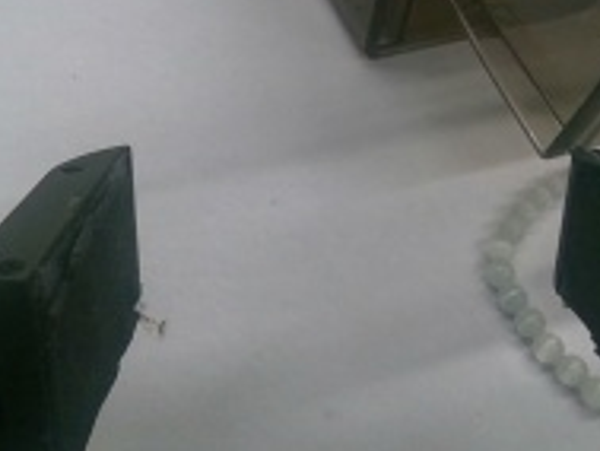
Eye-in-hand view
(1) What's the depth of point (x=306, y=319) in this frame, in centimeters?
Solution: 13.9 cm, roughly.
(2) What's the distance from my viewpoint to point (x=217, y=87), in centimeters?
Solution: Close to 16.8 cm.
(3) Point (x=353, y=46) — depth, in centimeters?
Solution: Its depth is about 18.0 cm.
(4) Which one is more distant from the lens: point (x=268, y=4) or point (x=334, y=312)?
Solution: The farther one is point (x=268, y=4).
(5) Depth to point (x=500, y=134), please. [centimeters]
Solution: It's about 16.9 cm away.
